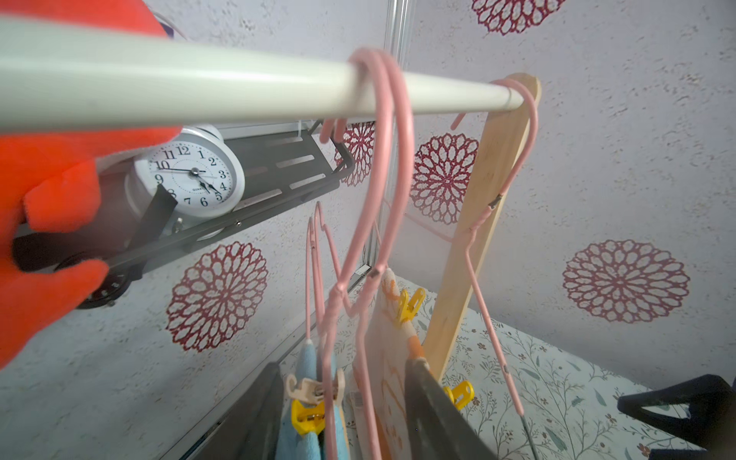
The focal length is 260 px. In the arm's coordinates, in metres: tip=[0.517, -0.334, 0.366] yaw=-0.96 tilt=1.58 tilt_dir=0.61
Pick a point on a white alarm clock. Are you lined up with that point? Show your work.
White alarm clock: pixel (193, 165)
Going straight down, the gripper lands at: (350, 373)
Gap right in the image ~ -0.137 m
Gap up in the image ~ 0.160 m
Image right, in the arm's axes = (cos(yaw), sin(yaw)) = (cos(-0.96), sin(-0.96)) = (0.574, -0.819)
Image up, in the arm's axes = (-sin(yaw), cos(yaw)) = (0.819, 0.574)
Move = gap right * image right + gap up * image up = -0.137 * (0.574, -0.819) + 0.160 * (0.819, 0.574) = (0.052, 0.204) m
New position = tip + move = (0.517, -0.334) + (0.052, 0.204) = (0.569, -0.130) m
Distance to move = sqrt(0.052**2 + 0.204**2) = 0.211 m
Lined up (within 0.02 m)? 0.211 >= 0.02, so no
